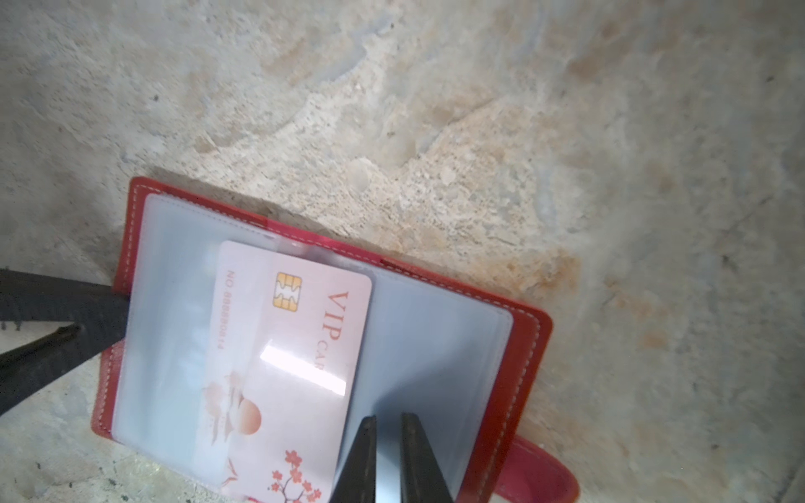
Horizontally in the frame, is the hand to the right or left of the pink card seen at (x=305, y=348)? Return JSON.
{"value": "right"}
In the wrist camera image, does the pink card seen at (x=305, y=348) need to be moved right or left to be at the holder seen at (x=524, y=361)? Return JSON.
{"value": "right"}
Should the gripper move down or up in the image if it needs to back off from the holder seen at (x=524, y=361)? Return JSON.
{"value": "down"}
